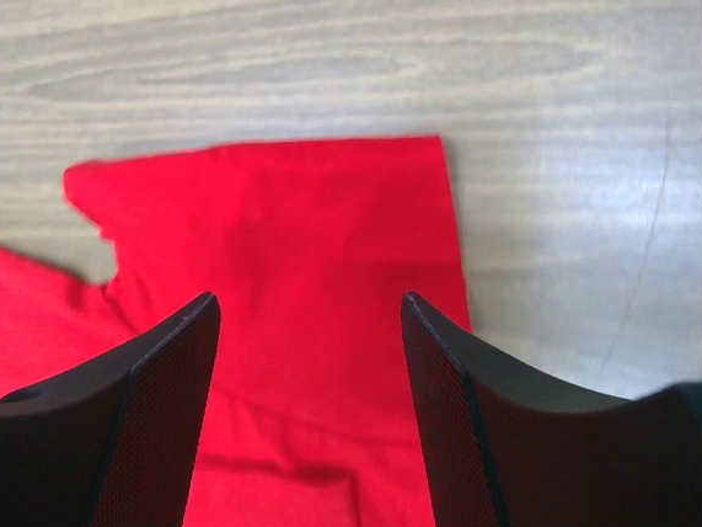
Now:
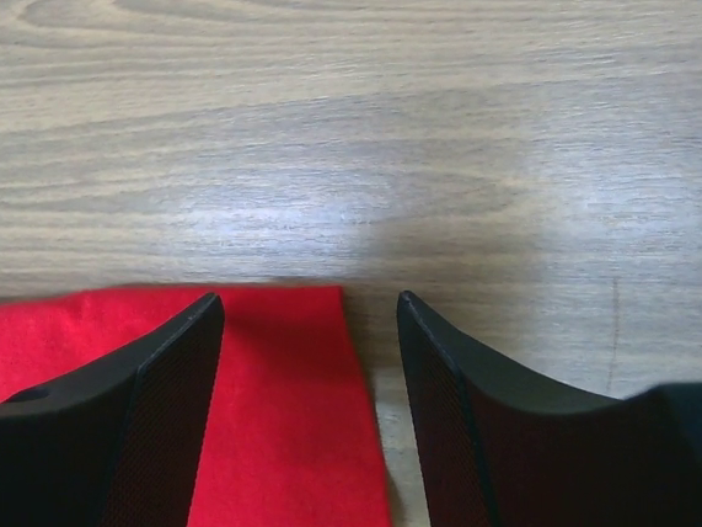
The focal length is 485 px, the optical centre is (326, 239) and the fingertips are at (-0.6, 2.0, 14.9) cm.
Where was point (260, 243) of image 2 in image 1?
[371, 103]
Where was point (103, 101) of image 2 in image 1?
out of view
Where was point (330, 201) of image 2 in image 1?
[432, 66]
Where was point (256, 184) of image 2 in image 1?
[369, 55]
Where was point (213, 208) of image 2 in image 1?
[330, 77]
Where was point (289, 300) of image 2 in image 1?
[392, 153]
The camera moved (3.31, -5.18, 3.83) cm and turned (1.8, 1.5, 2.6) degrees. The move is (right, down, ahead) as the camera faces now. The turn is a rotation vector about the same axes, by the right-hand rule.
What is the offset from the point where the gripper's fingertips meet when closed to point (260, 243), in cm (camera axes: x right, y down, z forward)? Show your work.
In image 1: (371, 103)
Lens distortion: small
With the camera's turn undone = (371, 103) rotated by (-1.8, -1.5, -2.6) degrees = (352, 118)
Disparity in y = 118 - 243 = -125 px
Pixels from centre = 118 - 239 = -121 px
Depth = (focal length * move down - pixels from centre * move ahead) / disparity = (485 * (-5.18) - (-121) * 3.83) / (-125) = (-2512.3 - (-463.43)) / (-125) = -2048.87 / (-125) = 16.4 cm
Right of the camera = (x - centre x) * depth / focal length = (260 - 326) * 16.4 / 485 = -2.2 cm
Down from the camera = (y - centre y) * depth / focal length = (243 - 239) * 16.4 / 485 = 0.1 cm
Offset = (right, down, depth) - fingertips = (-2.2, 0.1, 16.4) - (-0.6, 2.0, 14.9) = (-1.6, -1.9, 1.5) cm
Between the fingers? no
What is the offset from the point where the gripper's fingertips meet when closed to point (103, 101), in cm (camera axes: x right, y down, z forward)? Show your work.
In image 1: out of view, so can't triangulate
Depth by eye: about 18.0 cm
Right of the camera = (x - centre x) * depth / focal length = (103 - 326) * 18.0 / 485 = -8.3 cm
Down from the camera = (y - centre y) * depth / focal length = (101 - 239) * 18.0 / 485 = -5.1 cm
Offset = (right, down, depth) - fingertips = (-8.3, -5.1, 18.0) - (-0.6, 2.0, 14.9) = (-7.7, -7.1, 3.1) cm
Between the fingers? no
